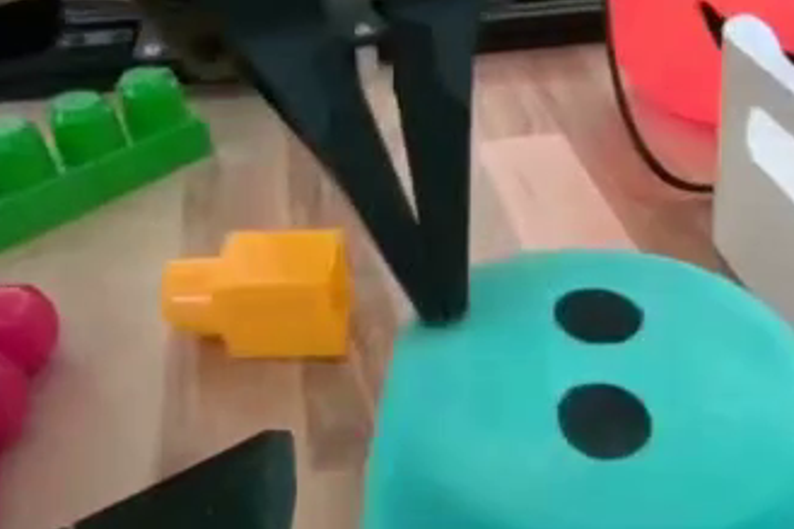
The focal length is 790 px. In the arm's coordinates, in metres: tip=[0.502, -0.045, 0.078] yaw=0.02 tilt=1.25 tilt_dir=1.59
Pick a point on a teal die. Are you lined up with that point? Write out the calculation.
Teal die: at (602, 496)
Spot straight below the gripper: (582, 518)
Gap right in the picture ≈ 0.003 m
Gap up in the picture ≈ 0.004 m
Picture right, in the arm's axes = (cos(yaw), sin(yaw)) = (cos(0.02), sin(0.02)) = (1.000, 0.020)
Picture up, in the arm's axes = (-sin(yaw), cos(yaw)) = (-0.020, 1.000)
Move = gap right · picture right + gap up · picture up = 0.003 · (1.000, 0.020) + 0.004 · (-0.020, 1.000) = (0.003, 0.004) m
New position = tip + move = (0.502, -0.045) + (0.003, 0.004) = (0.505, -0.041) m
Length of the move = √(0.003² + 0.004²) = 0.005 m
Lined up (within 0.02 m)? 0.005 < 0.02, so yes
